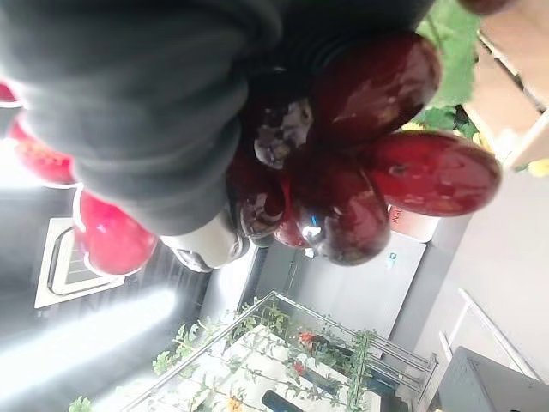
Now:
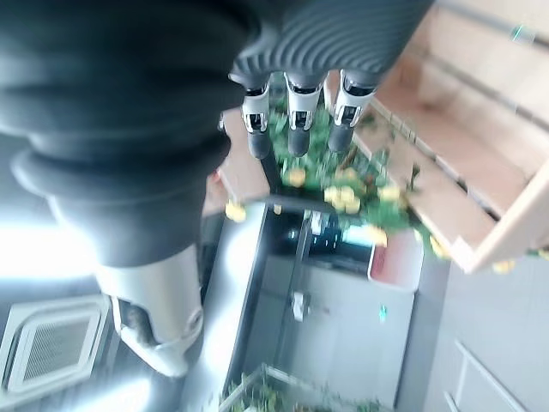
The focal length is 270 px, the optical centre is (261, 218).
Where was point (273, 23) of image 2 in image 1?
moved
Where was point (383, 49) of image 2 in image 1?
moved
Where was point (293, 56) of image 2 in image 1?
moved
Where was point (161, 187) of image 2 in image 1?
on the gripper
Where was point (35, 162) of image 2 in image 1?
on the gripper
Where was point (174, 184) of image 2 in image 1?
on the gripper
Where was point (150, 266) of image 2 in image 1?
on the gripper
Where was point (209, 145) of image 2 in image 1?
on the gripper
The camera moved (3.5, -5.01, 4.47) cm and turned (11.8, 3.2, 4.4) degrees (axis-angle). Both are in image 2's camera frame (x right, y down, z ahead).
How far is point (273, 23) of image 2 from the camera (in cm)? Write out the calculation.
Match in image 1: it moved, so can't triangulate
Depth ≈ 8.1 cm
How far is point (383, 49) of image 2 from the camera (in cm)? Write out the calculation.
Match in image 1: it moved, so can't triangulate
Depth ≈ 9.5 cm
